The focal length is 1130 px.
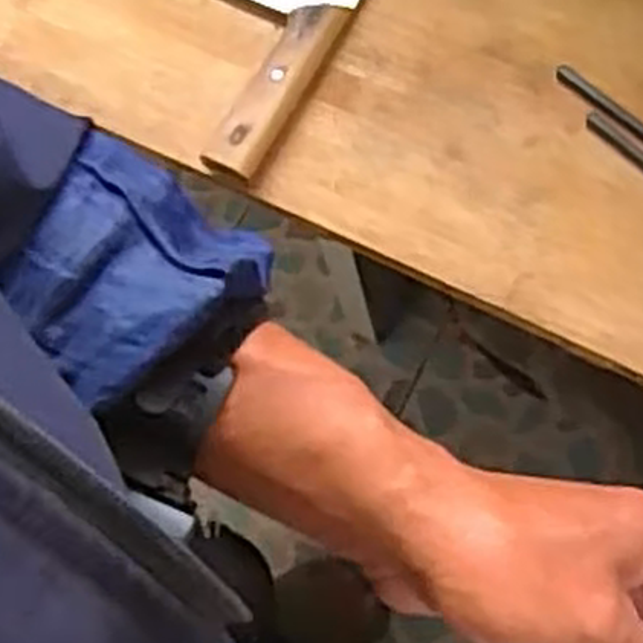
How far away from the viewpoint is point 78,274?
14.82 inches

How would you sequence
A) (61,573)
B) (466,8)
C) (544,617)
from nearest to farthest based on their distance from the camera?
(61,573)
(544,617)
(466,8)

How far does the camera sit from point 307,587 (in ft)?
4.383

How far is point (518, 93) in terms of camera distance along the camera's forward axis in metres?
0.629

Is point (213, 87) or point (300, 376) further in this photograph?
point (213, 87)

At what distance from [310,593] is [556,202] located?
2.698ft

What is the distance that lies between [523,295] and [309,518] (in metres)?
0.237

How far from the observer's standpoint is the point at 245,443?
15.57 inches

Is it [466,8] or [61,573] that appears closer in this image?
[61,573]

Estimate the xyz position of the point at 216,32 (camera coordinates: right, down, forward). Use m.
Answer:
(-0.063, -0.171, 0.667)

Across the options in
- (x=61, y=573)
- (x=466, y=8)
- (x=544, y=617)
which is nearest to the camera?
(x=61, y=573)

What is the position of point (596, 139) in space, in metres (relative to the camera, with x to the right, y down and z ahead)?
(0.154, -0.101, 0.619)

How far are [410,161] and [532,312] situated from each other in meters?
0.109

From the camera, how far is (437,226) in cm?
62.0

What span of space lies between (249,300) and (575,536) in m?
0.139

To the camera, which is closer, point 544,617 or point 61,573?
point 61,573

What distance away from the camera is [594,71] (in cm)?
63.3

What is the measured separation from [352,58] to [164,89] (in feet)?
0.361

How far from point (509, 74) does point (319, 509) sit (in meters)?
0.328

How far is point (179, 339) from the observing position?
377mm

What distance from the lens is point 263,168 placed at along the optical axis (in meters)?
0.643

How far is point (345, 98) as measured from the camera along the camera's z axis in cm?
64.6

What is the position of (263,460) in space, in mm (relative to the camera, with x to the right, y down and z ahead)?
(-19, 46, 396)
